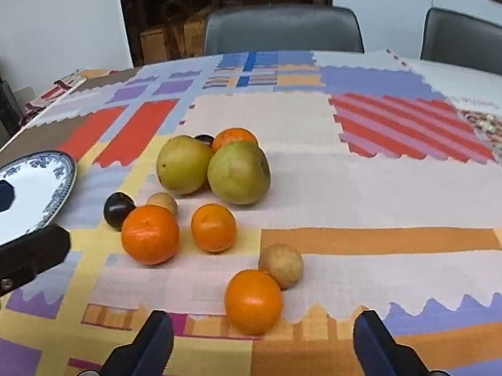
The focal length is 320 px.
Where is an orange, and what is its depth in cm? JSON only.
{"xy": [254, 296], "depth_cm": 16.3}
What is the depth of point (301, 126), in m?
0.346
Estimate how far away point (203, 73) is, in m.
0.525
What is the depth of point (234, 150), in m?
0.225
